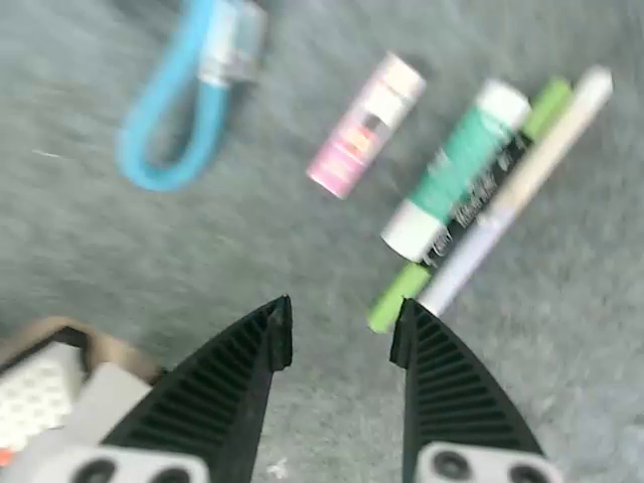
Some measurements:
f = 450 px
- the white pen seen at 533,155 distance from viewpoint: 20.1 centimeters
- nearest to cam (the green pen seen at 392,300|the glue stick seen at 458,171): the glue stick
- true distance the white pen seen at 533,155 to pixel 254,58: 12.8 centimeters
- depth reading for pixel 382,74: 18.1 centimeters
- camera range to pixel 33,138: 19.2 centimeters
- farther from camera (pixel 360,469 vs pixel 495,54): pixel 360,469
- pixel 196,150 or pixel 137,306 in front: pixel 196,150
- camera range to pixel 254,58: 18.9 centimeters
